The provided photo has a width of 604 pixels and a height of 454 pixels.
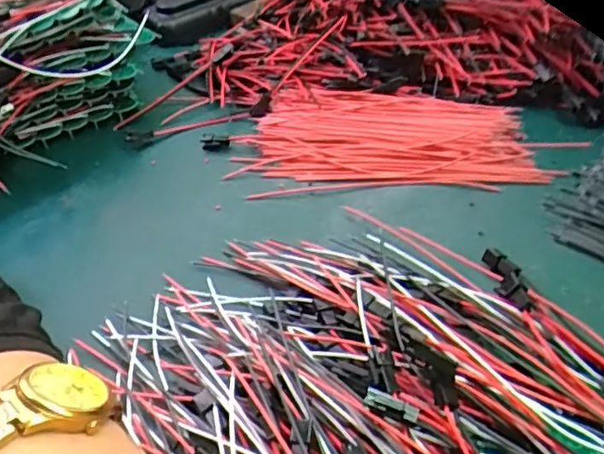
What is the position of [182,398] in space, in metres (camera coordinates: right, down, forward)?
(-0.047, 0.068, 0.238)

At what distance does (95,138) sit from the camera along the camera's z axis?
43.3cm

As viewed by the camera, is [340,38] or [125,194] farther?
[340,38]

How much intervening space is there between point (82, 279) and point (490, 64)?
11.07 inches

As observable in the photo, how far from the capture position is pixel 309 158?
14.34 inches

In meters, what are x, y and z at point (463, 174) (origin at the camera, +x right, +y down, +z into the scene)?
(0.089, -0.029, 0.335)

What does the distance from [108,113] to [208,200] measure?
0.451 ft

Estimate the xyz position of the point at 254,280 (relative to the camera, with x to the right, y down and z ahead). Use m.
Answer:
(-0.023, 0.026, 0.292)

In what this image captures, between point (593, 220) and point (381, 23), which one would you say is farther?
point (381, 23)

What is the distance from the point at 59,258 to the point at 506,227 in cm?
23.6

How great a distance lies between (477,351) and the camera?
231 mm

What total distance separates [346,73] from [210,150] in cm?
10.2

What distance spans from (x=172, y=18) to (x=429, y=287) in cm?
37.5

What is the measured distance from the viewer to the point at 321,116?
0.385 m

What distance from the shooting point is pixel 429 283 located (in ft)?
0.852

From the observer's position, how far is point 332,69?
1.320 ft

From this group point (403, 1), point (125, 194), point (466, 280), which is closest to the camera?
point (466, 280)

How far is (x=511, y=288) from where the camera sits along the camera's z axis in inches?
9.78

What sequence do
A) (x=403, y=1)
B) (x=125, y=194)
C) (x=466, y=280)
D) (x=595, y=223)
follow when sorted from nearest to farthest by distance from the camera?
(x=466, y=280) → (x=595, y=223) → (x=125, y=194) → (x=403, y=1)

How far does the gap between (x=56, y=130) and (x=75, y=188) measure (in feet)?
0.232

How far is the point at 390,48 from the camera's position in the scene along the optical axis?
406mm

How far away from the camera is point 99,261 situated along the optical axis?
32.0 cm

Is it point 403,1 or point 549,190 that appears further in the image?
point 403,1
